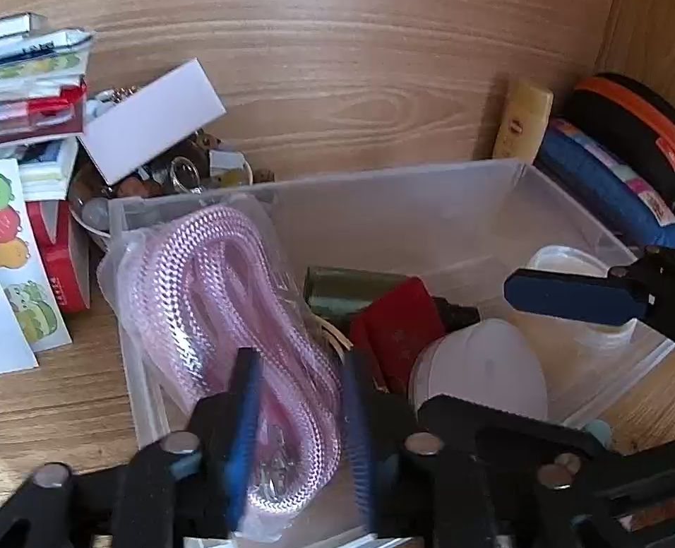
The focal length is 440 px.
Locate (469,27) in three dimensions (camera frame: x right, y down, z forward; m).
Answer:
(0.117, -0.207, 0.316)

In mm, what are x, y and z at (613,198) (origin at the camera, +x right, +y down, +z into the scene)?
(240, -61, 316)

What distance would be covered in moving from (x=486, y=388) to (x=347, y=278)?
8.4 centimetres

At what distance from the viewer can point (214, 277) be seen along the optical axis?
0.15m

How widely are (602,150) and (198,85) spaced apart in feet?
1.17

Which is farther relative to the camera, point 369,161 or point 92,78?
point 369,161

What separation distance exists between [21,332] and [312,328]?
145 mm

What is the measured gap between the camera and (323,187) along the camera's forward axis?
215mm

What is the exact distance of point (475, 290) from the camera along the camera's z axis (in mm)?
281

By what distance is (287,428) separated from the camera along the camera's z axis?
155 millimetres

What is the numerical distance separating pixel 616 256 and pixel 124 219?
0.853ft

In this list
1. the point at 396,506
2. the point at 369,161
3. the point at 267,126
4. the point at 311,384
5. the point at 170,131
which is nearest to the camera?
the point at 396,506

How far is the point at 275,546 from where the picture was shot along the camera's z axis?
0.494ft

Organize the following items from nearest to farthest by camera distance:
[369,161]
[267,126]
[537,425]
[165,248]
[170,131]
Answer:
[537,425] < [165,248] < [170,131] < [267,126] < [369,161]

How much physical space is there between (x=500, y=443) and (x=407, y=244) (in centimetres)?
18.2

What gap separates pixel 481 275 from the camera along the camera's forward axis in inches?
11.57

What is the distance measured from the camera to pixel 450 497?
0.07 m

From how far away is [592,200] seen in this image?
0.34 meters

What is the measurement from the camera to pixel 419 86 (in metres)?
0.34

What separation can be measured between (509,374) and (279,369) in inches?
3.75

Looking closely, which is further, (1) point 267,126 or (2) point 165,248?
(1) point 267,126

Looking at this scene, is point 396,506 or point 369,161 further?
point 369,161

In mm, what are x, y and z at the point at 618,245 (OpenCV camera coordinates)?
(168, -15, 219)
